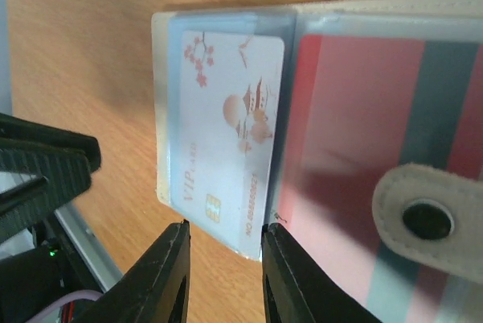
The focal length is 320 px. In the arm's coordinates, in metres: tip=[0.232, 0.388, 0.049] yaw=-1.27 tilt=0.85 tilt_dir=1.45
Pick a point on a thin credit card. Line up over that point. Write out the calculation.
Thin credit card: at (380, 105)
Where the gripper would land: (286, 211)
Offset right in the image ≈ 0.030 m
Offset up in the image ≈ 0.040 m
Image right, in the arm's axes = (cos(yaw), sin(yaw)) = (cos(-1.27), sin(-1.27)) = (0.296, -0.955)
Image up, in the arm's axes = (-sin(yaw), cos(yaw)) = (0.955, 0.296)
Move = offset right * image right + offset up * image up = 0.030 * (0.296, -0.955) + 0.040 * (0.955, 0.296) = (0.047, -0.017) m
Target = tip + move = (0.232, 0.388) + (0.047, -0.017) = (0.279, 0.371) m
Length of the move = sqrt(0.047^2 + (-0.017)^2) = 0.050 m
Lined up before moving (within 0.02 m)? 0.050 >= 0.02, so no
